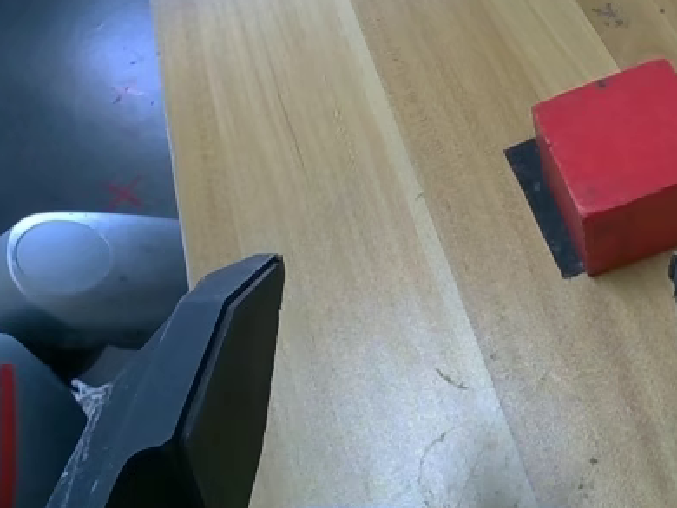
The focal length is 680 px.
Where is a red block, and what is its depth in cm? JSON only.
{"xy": [636, 167], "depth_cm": 18.3}
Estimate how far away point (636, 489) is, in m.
0.183
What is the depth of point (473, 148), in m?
0.249
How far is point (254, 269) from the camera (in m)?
0.117
